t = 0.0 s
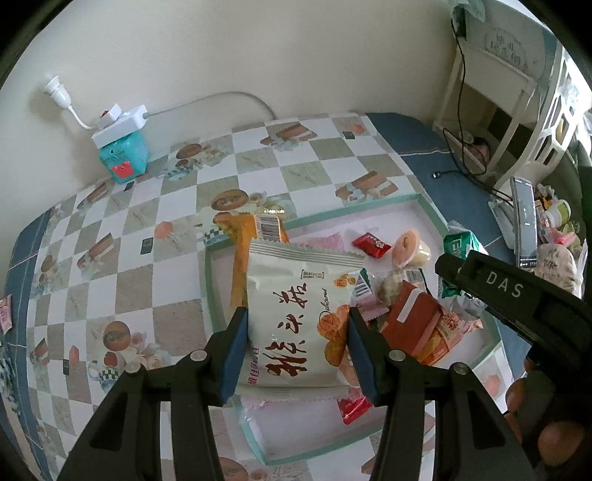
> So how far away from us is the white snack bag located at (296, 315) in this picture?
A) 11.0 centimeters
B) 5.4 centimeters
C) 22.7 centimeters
A
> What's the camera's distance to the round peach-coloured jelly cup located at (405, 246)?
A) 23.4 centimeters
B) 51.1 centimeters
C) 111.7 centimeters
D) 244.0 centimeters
A
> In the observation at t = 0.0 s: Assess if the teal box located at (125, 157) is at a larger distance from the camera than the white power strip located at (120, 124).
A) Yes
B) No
A
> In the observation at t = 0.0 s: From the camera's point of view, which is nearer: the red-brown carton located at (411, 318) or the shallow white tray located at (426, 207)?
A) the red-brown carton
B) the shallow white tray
A
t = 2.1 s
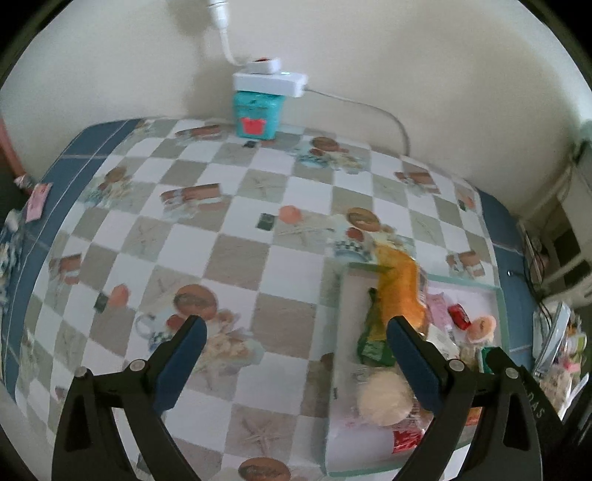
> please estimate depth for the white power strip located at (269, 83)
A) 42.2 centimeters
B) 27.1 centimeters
B
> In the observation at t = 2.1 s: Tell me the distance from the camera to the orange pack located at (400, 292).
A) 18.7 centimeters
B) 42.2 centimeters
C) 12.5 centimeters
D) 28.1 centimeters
A
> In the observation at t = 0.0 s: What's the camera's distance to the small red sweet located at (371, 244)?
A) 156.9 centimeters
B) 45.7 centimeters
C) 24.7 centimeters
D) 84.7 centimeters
C
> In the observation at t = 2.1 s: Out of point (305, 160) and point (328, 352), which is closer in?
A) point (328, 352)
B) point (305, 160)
A
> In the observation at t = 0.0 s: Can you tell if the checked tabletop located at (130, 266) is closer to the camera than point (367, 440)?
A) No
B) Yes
A
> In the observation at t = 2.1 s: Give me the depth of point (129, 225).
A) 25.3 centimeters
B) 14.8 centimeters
A
